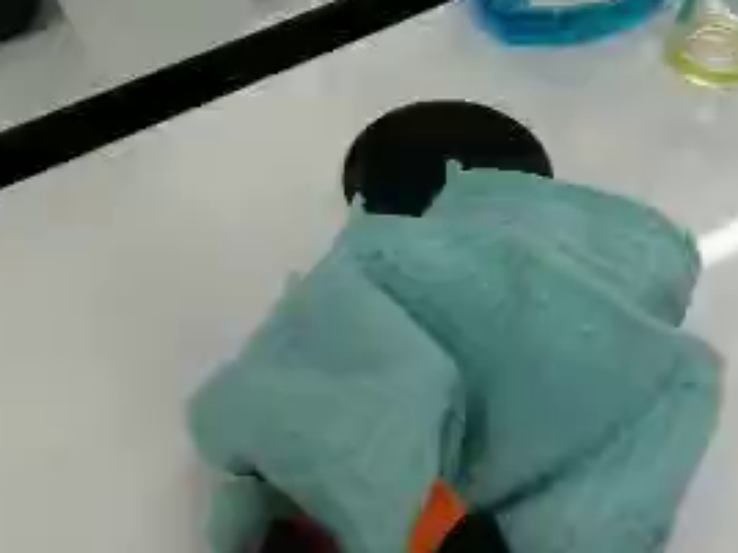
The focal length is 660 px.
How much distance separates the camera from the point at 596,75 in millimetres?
333

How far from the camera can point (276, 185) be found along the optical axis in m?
0.297

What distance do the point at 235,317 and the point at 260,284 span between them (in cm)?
1.8

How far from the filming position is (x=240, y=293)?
0.266 metres

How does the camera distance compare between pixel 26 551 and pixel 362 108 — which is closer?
pixel 26 551

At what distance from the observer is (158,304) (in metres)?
0.264

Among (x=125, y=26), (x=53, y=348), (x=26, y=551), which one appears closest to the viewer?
(x=26, y=551)

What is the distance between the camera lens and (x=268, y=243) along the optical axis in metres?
0.279

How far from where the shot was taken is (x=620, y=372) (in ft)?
0.537

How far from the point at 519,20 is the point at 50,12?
0.765 feet

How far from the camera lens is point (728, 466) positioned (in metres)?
0.220

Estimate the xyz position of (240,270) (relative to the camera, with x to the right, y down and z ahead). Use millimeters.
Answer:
(-52, -2, 272)

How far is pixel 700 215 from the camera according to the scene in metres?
0.283

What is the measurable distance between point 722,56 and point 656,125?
4.3 centimetres

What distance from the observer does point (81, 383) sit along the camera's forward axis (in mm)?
244

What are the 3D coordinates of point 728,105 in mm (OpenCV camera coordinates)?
(167, -78, 319)

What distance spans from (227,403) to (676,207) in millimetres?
216

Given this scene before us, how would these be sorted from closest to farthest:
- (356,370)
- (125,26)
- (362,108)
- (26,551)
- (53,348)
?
(356,370), (26,551), (53,348), (362,108), (125,26)

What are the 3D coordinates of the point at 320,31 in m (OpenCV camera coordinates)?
(-0.024, -0.121, 0.356)

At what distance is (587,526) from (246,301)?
15.7 cm

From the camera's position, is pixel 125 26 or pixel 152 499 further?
pixel 125 26

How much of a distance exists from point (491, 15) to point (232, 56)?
0.416ft

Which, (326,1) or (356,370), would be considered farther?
(326,1)
